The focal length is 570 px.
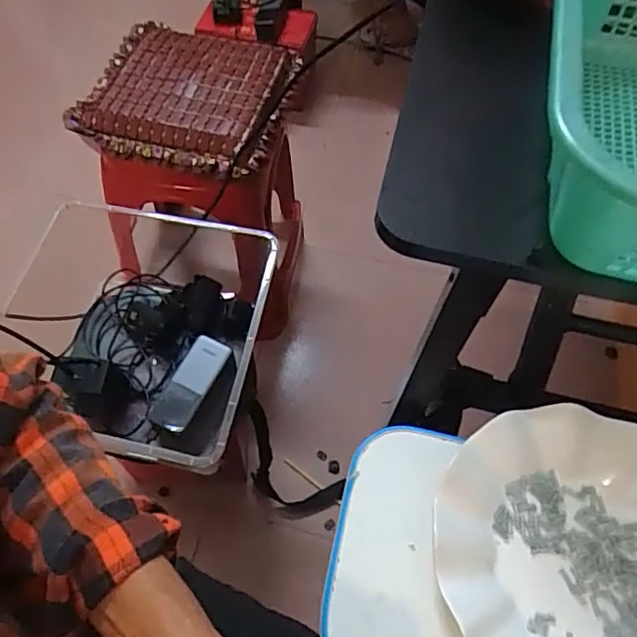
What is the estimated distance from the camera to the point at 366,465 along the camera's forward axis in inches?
15.73

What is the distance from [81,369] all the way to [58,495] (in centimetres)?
36.3

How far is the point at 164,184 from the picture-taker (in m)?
0.853

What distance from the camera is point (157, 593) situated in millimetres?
291

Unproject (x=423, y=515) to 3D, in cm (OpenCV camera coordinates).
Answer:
(6.7, 12.8, 38.4)

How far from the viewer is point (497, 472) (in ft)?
1.298

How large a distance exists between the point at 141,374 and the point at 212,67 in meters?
0.500

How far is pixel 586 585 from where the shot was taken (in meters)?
0.369

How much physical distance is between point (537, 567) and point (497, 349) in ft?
0.762

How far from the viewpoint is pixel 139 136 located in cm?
81.8

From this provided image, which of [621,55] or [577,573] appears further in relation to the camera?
[621,55]

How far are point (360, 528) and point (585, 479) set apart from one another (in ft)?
0.506

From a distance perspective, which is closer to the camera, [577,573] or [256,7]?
[577,573]

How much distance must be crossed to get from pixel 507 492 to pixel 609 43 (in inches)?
14.48

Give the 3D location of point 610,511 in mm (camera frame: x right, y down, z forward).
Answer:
(188, 125, 394)

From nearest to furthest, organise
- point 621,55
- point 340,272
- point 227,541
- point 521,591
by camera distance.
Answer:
1. point 521,591
2. point 621,55
3. point 227,541
4. point 340,272

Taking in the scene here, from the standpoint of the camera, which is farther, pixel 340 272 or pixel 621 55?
pixel 340 272

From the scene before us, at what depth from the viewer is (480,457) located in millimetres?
394

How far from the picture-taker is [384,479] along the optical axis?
15.59 inches

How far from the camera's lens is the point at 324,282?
1.334 metres

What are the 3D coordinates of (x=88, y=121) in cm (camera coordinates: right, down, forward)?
(-34.6, -29.6, 81.4)

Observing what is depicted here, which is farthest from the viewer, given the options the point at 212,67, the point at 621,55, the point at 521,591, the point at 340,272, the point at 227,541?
the point at 340,272

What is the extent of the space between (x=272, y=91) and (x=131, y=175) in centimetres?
25.8
